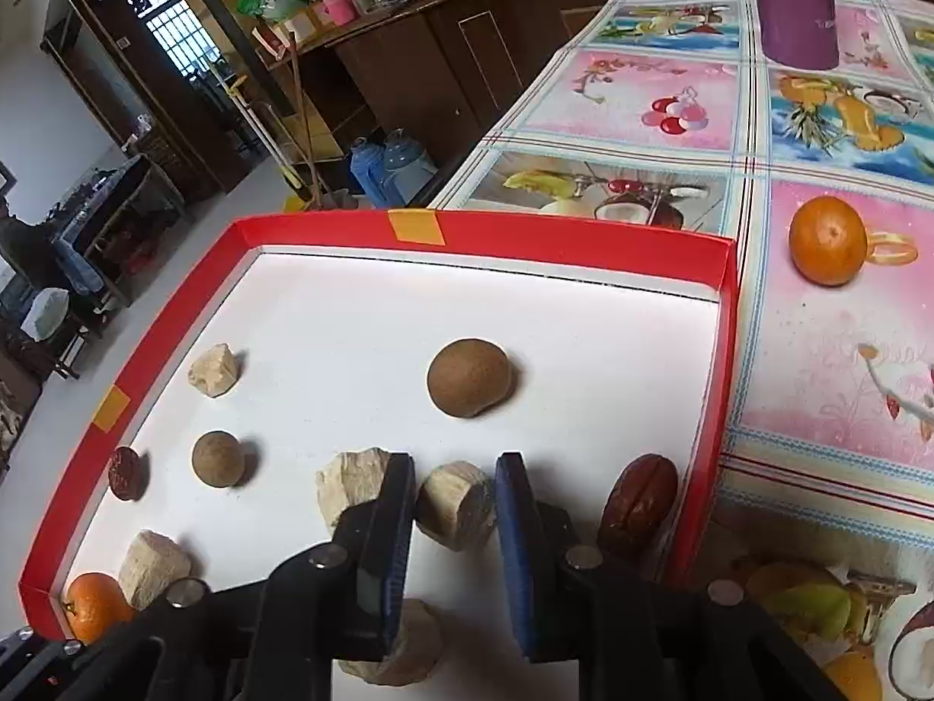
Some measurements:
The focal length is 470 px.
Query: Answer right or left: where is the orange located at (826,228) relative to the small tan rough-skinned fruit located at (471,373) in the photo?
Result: right
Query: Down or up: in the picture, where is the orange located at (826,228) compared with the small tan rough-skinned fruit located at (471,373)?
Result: up
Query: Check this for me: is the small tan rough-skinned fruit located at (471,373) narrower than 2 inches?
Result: Yes
